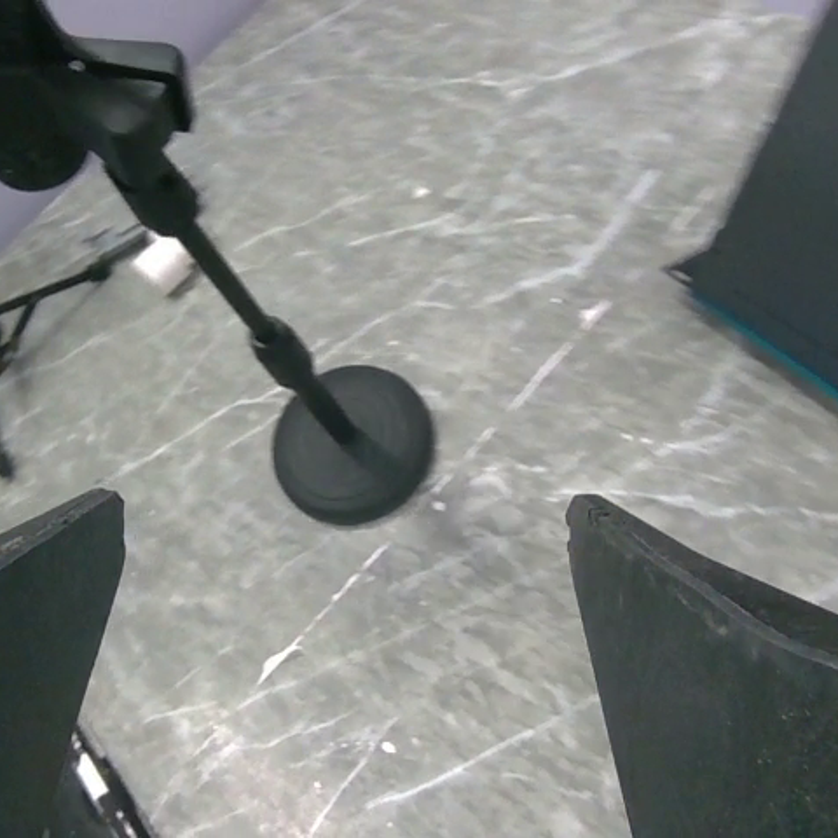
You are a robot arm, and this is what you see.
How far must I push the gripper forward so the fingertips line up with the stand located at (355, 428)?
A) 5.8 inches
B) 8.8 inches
B
